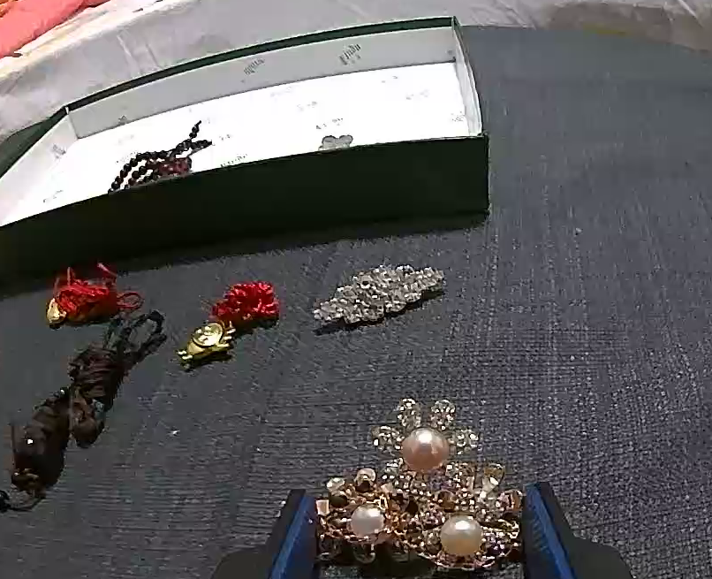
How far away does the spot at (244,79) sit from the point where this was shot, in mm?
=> 388 millimetres
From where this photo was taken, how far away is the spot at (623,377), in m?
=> 0.141 metres
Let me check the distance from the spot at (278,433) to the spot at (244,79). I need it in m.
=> 0.318 metres
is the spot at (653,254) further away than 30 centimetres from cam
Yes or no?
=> no
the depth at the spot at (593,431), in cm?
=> 13.0 centimetres
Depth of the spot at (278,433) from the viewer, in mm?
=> 151 millimetres
